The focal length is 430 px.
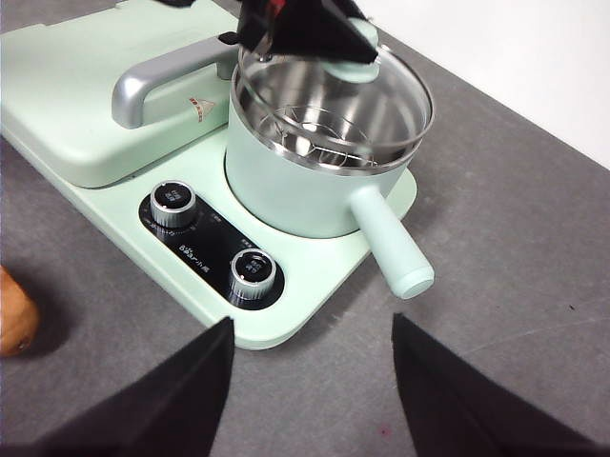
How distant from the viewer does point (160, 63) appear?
0.340 meters

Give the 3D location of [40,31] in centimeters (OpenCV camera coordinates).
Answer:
(-24.8, -17.9, 39.2)

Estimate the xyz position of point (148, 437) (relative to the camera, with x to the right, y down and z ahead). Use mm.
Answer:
(-27, 35, 72)

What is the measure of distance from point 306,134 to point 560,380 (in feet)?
1.095

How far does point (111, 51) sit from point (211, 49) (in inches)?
4.10

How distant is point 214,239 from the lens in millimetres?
340

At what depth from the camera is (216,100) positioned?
395mm

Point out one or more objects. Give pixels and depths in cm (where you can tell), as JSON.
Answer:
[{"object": "lid", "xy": [391, 106]}, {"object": "mint-green small steamer", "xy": [305, 190], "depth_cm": 31.7}]

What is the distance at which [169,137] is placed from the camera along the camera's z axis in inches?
14.45

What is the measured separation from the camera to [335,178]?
30.5 cm

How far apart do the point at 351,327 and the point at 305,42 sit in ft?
0.782

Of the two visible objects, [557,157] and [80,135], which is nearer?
[80,135]

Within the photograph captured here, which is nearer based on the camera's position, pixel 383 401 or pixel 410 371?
pixel 410 371

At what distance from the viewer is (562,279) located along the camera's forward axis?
1.588 feet

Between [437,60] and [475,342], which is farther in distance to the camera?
[437,60]

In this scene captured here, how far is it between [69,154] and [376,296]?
28.6cm

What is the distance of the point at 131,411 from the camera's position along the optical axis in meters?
0.075

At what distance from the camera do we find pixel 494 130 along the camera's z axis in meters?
0.630
